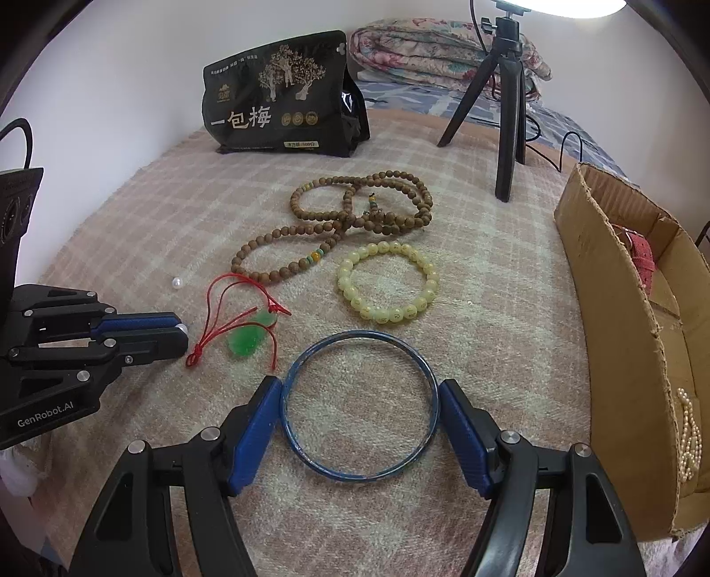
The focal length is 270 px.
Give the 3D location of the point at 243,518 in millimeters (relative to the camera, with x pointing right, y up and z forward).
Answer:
(-49, -91, 85)

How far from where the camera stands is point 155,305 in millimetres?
156

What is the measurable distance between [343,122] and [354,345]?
0.782ft

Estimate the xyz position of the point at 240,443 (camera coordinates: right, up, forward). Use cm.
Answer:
(-3.6, -4.2, 7.1)

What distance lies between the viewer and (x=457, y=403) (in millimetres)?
94

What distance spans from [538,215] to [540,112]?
100.2 centimetres

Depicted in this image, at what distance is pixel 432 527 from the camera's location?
0.08 meters

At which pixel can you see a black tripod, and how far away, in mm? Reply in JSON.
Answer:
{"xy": [506, 133], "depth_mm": 193}

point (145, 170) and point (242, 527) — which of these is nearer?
point (242, 527)

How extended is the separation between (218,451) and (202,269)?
0.15 metres

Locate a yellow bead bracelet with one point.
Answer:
(386, 316)

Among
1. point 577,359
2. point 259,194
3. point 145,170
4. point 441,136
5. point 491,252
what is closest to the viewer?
point 577,359

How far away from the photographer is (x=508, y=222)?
0.621 feet

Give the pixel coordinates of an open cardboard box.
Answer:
(621,337)

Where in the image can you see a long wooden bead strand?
[284, 231]

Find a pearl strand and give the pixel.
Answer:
(690, 440)

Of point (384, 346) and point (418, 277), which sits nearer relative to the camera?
point (384, 346)

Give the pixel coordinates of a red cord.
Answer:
(195,355)

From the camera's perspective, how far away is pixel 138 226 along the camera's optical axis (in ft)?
0.73

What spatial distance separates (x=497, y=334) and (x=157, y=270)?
245mm

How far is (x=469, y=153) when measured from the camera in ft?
0.90

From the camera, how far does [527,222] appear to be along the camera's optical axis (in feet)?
0.63

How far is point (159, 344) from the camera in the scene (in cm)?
11.7
